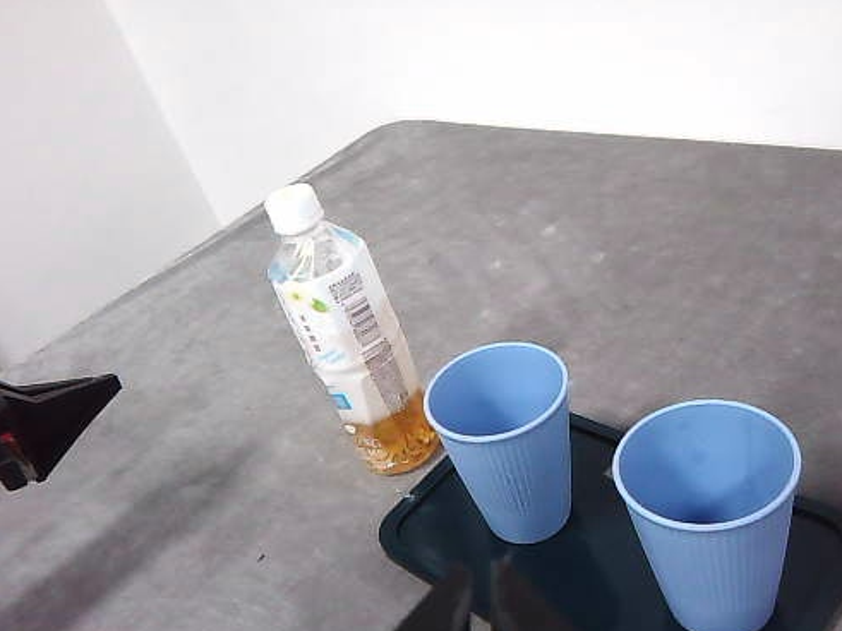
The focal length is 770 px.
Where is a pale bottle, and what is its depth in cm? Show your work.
Position in the image: (345, 331)
Edges: (304, 351), (391, 308)
Apparent size = √((391 - 304)² + (351 - 308)²) = 97 px
Real size ≈ 6.1 cm
Distance from the camera = focal length · real size / apparent size = 770 · 6.1 / 97 = 48.4 cm
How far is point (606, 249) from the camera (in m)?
0.711
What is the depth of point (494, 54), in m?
0.906
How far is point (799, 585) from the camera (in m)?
0.416
